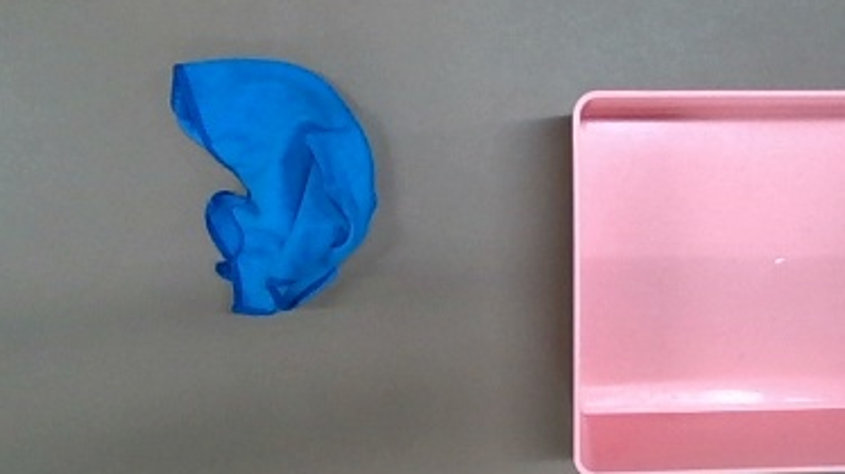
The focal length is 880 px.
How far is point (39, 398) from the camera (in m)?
0.65
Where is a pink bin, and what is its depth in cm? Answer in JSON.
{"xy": [830, 280], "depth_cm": 64.0}
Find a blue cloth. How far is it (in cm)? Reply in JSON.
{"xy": [275, 123], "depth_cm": 60.1}
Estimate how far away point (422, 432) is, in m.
0.66
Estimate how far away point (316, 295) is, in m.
0.64
